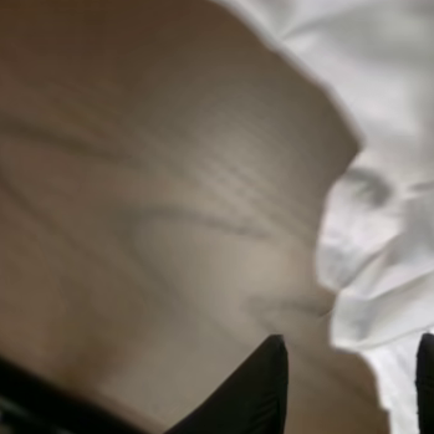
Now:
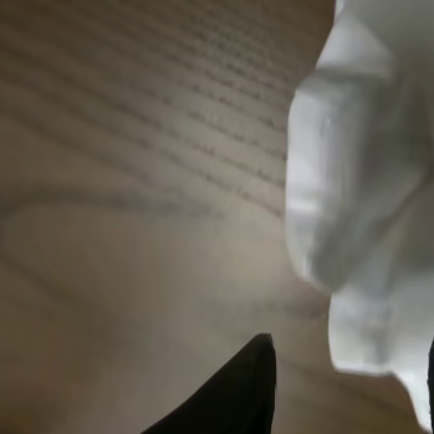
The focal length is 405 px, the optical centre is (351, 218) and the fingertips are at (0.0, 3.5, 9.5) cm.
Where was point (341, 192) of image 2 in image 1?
[351, 235]
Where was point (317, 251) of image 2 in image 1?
[334, 268]
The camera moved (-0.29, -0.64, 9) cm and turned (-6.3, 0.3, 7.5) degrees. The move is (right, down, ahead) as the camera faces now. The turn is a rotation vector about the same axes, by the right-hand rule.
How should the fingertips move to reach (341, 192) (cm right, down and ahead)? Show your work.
Match in image 1: (351, 235)
Lens distortion: small
Without the rotation = (351, 235) rotated by (6.3, -0.3, -7.5) degrees = (348, 191)
Shift in x = 348 - 341 = 7 px, too small to triangulate
Depth by eye ≈ 12.9 cm
Right of the camera = (x - centre x) · depth / focal length = (341 - 351) · 12.9 / 405 = -0.3 cm
Down from the camera = (y - centre y) · depth / focal length = (192 - 218) · 12.9 / 405 = -0.8 cm
Offset = (right, down, depth) - fingertips = (-0.3, -0.8, 12.9) - (0.0, 3.5, 9.5) = (-0.3, -4.3, 3.4) cm
Between the fingers? no
